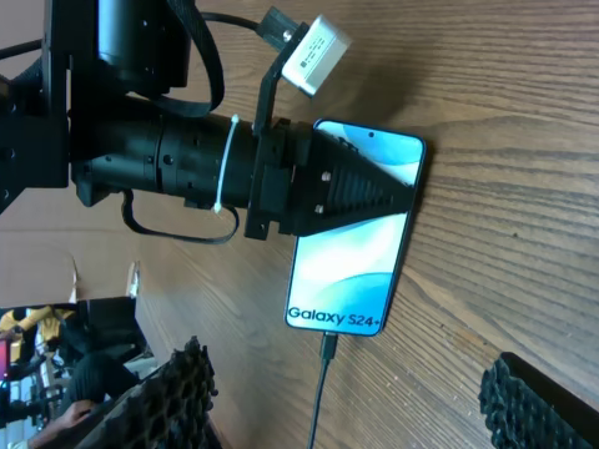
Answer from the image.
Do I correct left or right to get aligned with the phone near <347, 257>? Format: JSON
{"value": "left"}
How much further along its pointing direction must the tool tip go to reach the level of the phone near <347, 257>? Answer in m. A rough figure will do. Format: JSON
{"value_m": 0.19}
